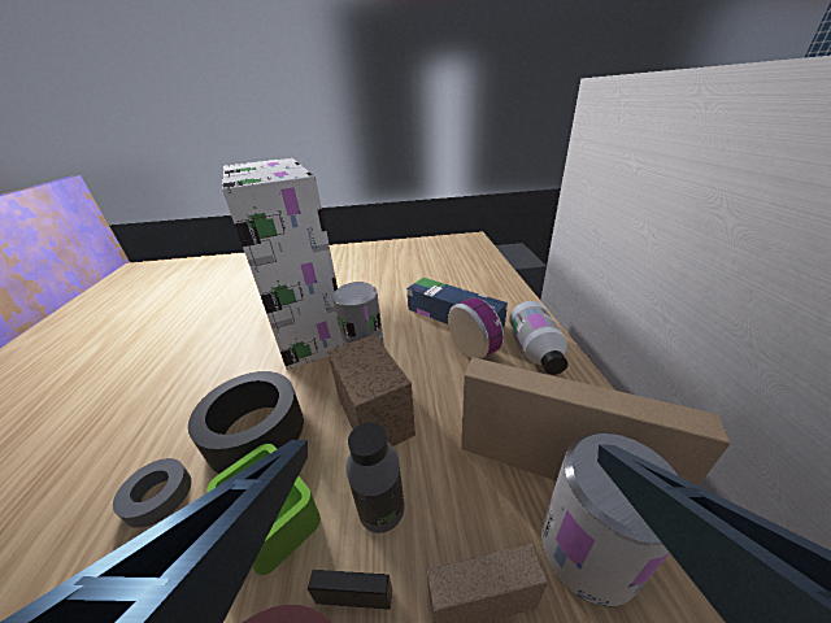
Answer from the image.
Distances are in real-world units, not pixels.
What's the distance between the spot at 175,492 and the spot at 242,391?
11.5 centimeters
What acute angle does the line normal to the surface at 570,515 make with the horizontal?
0 deg
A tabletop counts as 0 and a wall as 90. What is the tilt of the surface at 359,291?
1 deg
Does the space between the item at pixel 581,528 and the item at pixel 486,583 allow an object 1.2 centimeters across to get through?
Yes
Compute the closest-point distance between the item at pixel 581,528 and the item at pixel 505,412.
1.6 centimeters
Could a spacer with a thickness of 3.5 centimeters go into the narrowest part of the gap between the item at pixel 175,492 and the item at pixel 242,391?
No
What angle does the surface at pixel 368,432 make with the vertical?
90 deg
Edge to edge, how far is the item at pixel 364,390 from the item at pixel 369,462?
3.2 centimeters
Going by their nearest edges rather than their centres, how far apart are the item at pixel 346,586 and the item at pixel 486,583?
2.9 centimeters
